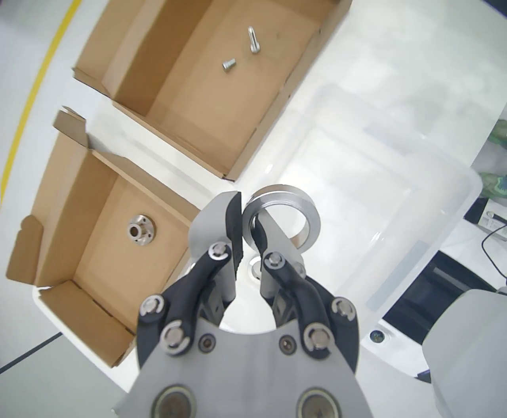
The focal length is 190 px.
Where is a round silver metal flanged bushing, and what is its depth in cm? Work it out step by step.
Pixel: (141, 228)
Edges: (131, 239), (151, 220)
Size in pixels = sqrt((151 - 131)^2 + (239 - 220)^2) = 28 px
True size: about 4.8 cm
Distance = focal length * true size / size in pixels = 190 * 4.8 / 28 = 32.6 cm
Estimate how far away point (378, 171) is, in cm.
27.3
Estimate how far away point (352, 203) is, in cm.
28.3
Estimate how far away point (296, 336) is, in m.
0.061
